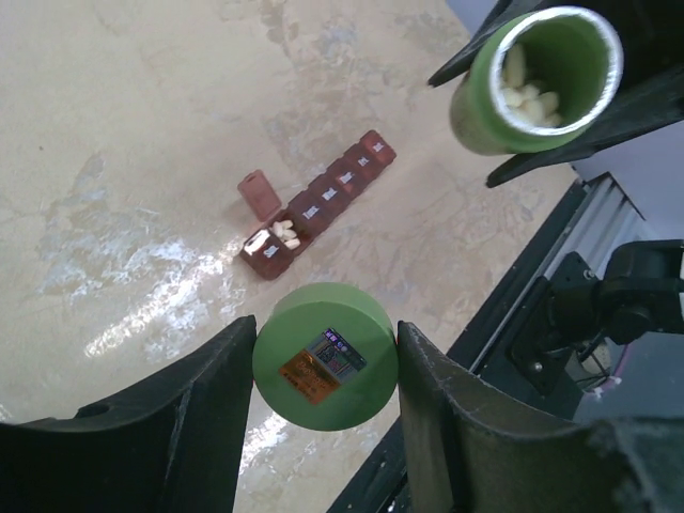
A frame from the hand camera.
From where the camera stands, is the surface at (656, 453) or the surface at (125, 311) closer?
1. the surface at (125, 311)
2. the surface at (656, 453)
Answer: 2
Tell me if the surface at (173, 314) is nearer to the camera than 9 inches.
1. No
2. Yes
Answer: 1
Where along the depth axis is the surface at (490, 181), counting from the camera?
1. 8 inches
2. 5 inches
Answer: 1
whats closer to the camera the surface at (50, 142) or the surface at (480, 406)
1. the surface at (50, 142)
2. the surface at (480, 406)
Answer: 2
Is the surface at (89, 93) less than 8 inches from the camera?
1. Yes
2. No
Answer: 2
